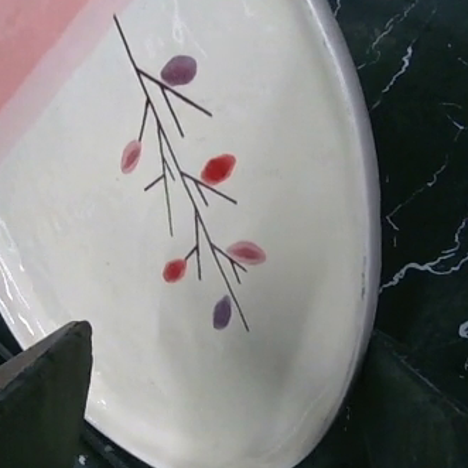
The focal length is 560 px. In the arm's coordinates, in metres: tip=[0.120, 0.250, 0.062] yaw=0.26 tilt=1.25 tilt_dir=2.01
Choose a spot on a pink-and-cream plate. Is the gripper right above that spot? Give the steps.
Pink-and-cream plate: at (183, 74)
Where the gripper would land: (286, 365)
Offset right in the image ≈ 0.009 m, after correcting for the viewing angle (in raw pixels, the point is left of the landing spot)
Offset up in the image ≈ 0.061 m
Image right, in the arm's axes = (cos(yaw), sin(yaw)) = (cos(0.26), sin(0.26)) = (0.966, 0.257)
Image up, in the arm's axes = (-sin(yaw), cos(yaw)) = (-0.257, 0.966)
Move = offset right × image right + offset up × image up = 0.009 × (0.966, 0.257) + 0.061 × (-0.257, 0.966) = (-0.007, 0.061) m
Target = tip + move = (0.120, 0.250) + (-0.007, 0.061) = (0.113, 0.311) m
Length of the move = √((-0.007)² + 0.061²) = 0.061 m
Lined up (within 0.02 m)? 0.061 ≥ 0.02, so no
